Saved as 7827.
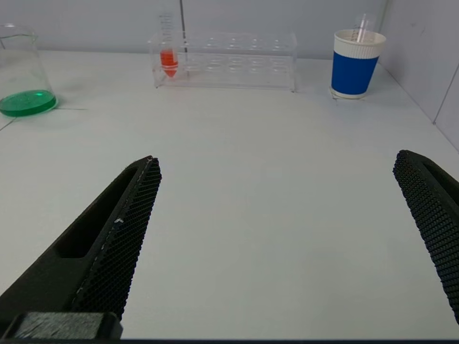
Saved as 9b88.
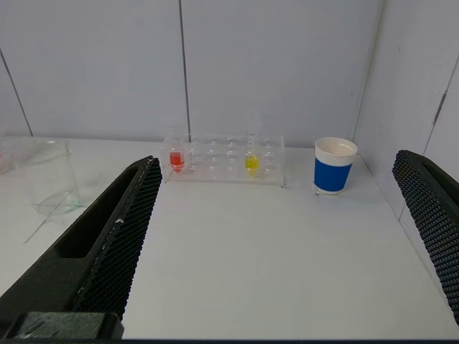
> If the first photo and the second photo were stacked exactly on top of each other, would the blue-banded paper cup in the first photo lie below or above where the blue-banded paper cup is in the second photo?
Above.
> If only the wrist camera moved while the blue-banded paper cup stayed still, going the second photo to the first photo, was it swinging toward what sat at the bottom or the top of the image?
The bottom.
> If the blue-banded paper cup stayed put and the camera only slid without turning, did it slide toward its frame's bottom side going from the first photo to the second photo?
No.
